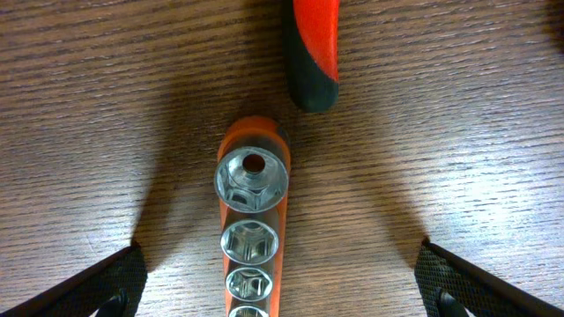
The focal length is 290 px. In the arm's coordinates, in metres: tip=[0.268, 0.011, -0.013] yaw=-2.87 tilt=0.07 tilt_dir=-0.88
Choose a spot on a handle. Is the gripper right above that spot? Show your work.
Handle: pixel (310, 16)
Spot straight below the gripper: (280, 260)
Gap right in the picture ≈ 0.007 m
Gap up in the picture ≈ 0.072 m
Picture right, in the arm's axes = (cos(yaw), sin(yaw)) = (cos(-2.87), sin(-2.87)) = (-0.963, -0.268)
Picture up, in the arm's axes = (-sin(yaw), cos(yaw)) = (0.268, -0.963)
Move = gap right · picture right + gap up · picture up = 0.007 · (-0.963, -0.268) + 0.072 · (0.268, -0.963) = (0.013, -0.071) m
New position = tip + move = (0.268, 0.011) + (0.013, -0.071) = (0.281, -0.060) m
Length of the move = √(0.013² + (-0.071)²) = 0.072 m
Lined up (within 0.02 m)? 0.072 ≥ 0.02, so no
